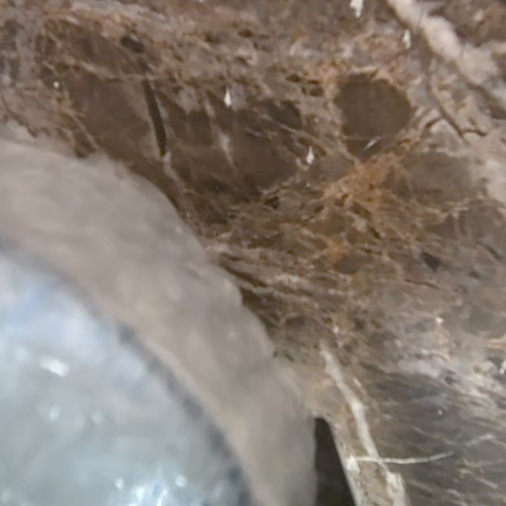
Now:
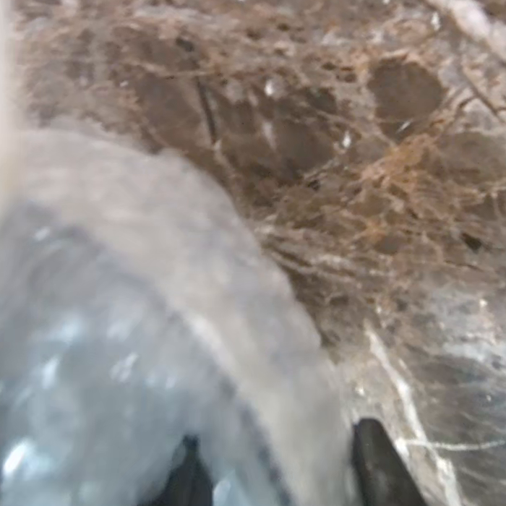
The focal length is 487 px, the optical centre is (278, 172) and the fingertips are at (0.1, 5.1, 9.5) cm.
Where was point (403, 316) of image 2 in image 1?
[360, 335]
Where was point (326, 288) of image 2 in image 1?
[281, 309]
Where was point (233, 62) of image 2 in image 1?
[189, 68]
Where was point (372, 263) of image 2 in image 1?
[331, 283]
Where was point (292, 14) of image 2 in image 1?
[256, 20]
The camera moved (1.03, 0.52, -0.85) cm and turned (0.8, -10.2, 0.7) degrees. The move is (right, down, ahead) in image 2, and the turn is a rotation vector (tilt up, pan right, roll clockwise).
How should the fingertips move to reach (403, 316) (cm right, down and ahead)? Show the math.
Match in image 1: (360, 335)
Lens distortion: small
With the camera's turn undone = (360, 335) rotated by (-0.8, 10.2, -0.7) degrees = (456, 349)
Shift in x = 456 - 403 = 53 px
Pixels from centre = 456 - 278 = 178 px
Depth = (focal length * move right - pixels from centre * move ahead) / shift = (487 * 1.03 - 178 * (-0.85)) / 53 = (501.61 - (-151.3)) / 53 = 652.91 / 53 = 12.3 cm
Right of the camera ≈ 3.2 cm
Down from the camera ≈ 3.4 cm
Offset = (right, down, depth) - fingertips = (3.2, 3.4, 12.3) - (0.1, 5.1, 9.5) = (3.1, -1.7, 2.8) cm
Between the fingers? no
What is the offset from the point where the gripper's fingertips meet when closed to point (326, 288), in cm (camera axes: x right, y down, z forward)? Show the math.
Match in image 1: (281, 309)
Lens distortion: small
With the camera's turn undone = (281, 309) rotated by (-0.8, 10.2, -0.7) degrees = (371, 318)
Shift in x = 371 - 326 = 45 px
Pixels from centre = 371 - 278 = 93 px
Depth = (focal length * move right - pixels from centre * move ahead) / shift = (487 * 1.03 - 93 * (-0.85)) / 45 = (501.61 - (-79.05)) / 45 = 580.66 / 45 = 12.9 cm
Right of the camera ≈ 1.3 cm
Down from the camera ≈ 2.9 cm
Offset = (right, down, depth) - fingertips = (1.3, 2.9, 12.9) - (0.1, 5.1, 9.5) = (1.2, -2.2, 3.4) cm
Between the fingers? no
